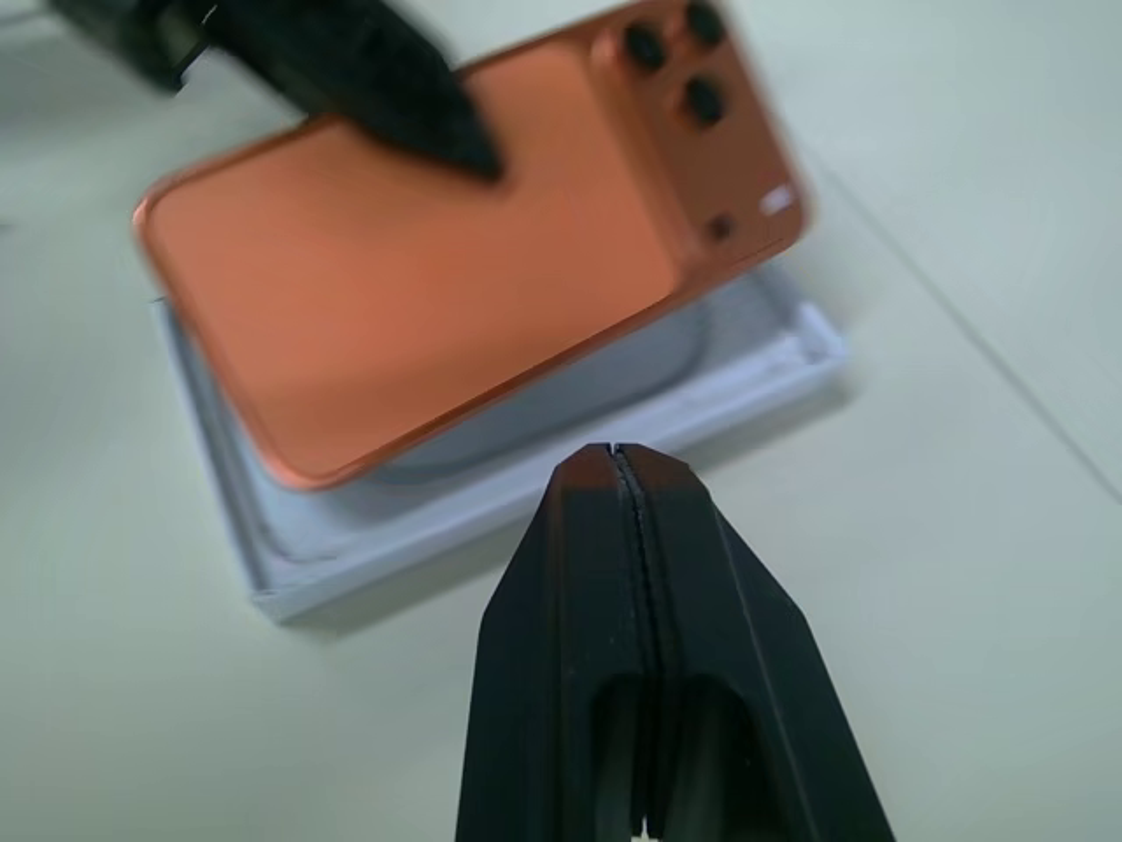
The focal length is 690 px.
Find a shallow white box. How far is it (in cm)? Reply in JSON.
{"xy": [749, 349], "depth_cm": 23.4}
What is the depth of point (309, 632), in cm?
18.0
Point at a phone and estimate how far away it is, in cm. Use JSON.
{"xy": [305, 307], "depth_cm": 15.9}
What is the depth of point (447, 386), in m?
0.17
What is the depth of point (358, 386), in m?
0.16
